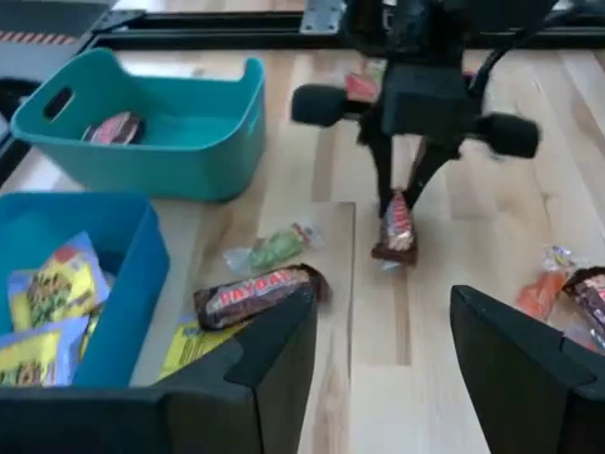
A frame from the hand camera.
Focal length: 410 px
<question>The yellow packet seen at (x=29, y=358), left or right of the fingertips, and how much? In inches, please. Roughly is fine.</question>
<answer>9 left</answer>
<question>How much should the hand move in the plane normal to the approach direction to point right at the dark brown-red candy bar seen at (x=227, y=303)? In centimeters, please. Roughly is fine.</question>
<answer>10 left, 9 down</answer>
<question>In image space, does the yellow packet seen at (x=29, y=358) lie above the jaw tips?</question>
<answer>no</answer>
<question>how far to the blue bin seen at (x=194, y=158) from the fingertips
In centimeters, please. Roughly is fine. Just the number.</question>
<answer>26</answer>
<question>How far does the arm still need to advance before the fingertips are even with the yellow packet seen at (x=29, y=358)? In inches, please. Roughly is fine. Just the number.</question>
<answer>5</answer>
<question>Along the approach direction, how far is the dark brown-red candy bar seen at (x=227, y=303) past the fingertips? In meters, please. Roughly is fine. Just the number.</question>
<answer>0.16</answer>
